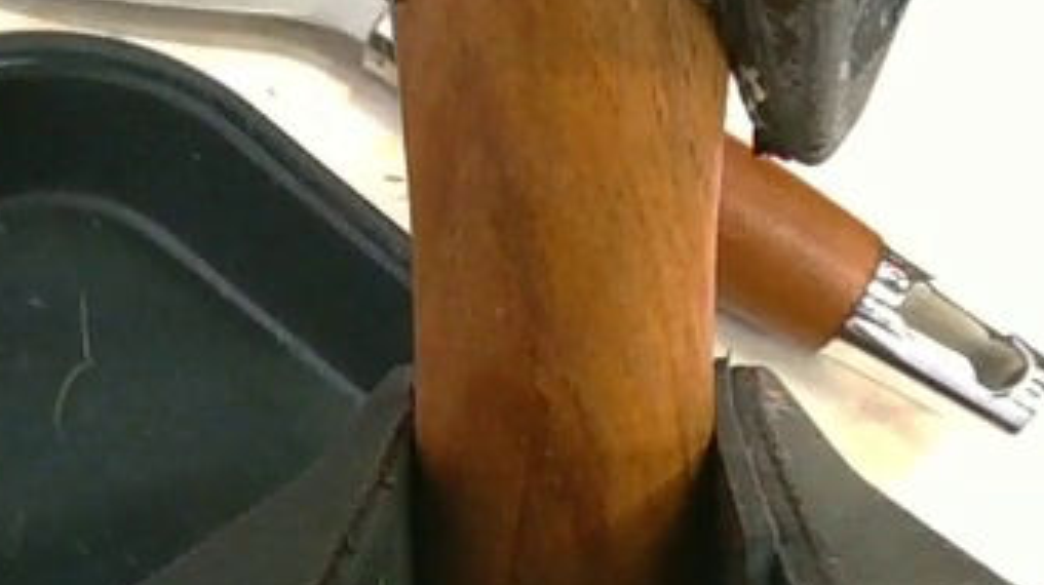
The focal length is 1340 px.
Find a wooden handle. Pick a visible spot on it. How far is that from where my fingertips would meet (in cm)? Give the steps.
Where the fingertips would meet: at (591, 383), depth ≈ 14.9 cm
Wooden handle: at (555, 32), depth ≈ 9.3 cm
Forward = object depth − fingertip depth = 9.3 − 14.9 = -5.6 cm
Right of the fingertips ≈ -0.3 cm
Down from the fingertips ≈ -3.2 cm
Distance = √(forward² + right² + down²) = √((-5.6)² + (-0.3)² + (-3.2)²) = 6.5 cm
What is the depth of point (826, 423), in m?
0.231
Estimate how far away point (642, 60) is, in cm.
9.5
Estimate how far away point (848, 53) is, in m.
0.101
